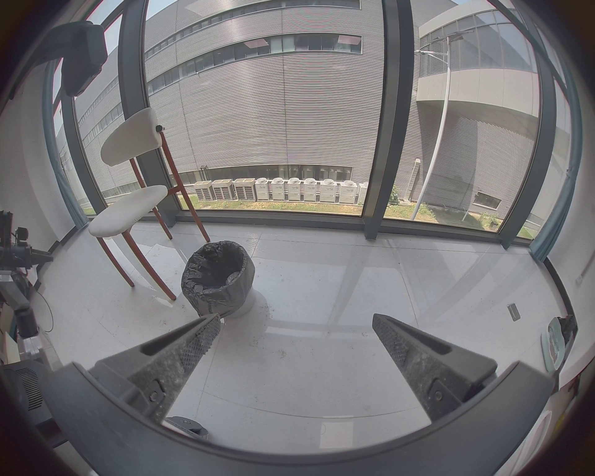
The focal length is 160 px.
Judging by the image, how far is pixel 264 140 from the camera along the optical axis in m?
0.77

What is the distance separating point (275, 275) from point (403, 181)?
0.88 metres

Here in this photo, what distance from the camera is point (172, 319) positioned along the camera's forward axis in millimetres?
551

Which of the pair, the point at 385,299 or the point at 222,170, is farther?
the point at 222,170

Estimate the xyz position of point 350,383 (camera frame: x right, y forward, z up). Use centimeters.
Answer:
(17.4, 39.6, -47.0)

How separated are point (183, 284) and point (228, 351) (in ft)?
0.96

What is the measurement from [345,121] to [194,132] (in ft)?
2.80

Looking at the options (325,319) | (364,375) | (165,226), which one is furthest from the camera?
(165,226)

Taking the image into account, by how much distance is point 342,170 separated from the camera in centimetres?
83.1

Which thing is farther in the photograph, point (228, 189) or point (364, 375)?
point (228, 189)

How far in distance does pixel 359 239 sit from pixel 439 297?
53.6 centimetres

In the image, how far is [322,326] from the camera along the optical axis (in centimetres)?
55.8

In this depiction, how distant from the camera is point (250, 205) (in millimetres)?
1051

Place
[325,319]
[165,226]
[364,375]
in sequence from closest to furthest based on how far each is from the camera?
1. [364,375]
2. [325,319]
3. [165,226]

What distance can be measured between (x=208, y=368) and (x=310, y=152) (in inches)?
41.57

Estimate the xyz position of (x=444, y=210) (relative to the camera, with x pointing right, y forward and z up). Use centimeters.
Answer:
(100.7, 84.7, 19.1)

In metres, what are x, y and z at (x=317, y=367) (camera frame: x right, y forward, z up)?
(0.070, 0.447, -0.430)

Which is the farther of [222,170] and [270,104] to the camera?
[222,170]

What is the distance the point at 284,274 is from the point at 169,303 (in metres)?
0.58

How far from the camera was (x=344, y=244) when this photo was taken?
894 millimetres

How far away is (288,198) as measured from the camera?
985 millimetres

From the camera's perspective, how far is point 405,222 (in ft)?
3.09

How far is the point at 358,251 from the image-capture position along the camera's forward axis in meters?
0.85
